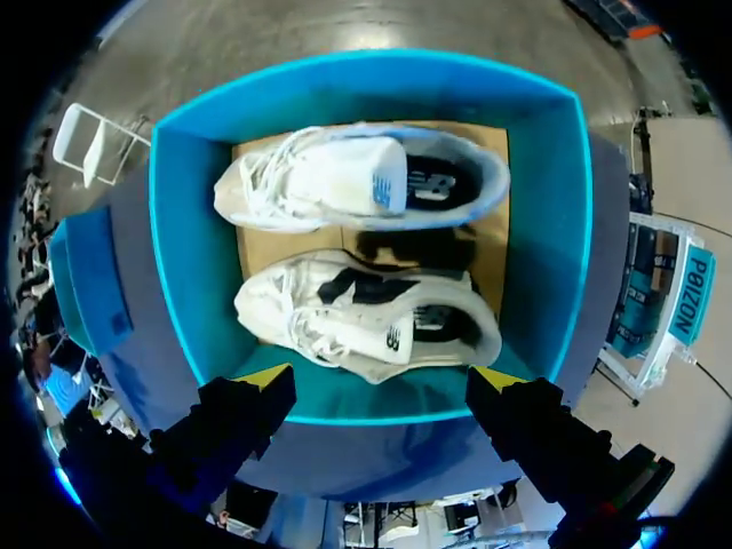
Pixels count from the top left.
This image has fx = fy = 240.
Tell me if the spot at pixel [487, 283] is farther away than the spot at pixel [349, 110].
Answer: Yes.
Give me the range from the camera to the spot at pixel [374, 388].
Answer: ~23.4 centimetres.
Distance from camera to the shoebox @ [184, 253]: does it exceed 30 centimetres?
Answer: No.
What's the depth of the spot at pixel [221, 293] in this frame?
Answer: ~23.9 centimetres.
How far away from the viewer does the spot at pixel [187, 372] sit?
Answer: ~35.5 centimetres.
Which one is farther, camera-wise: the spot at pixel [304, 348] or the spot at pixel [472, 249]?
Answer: The spot at pixel [472, 249].
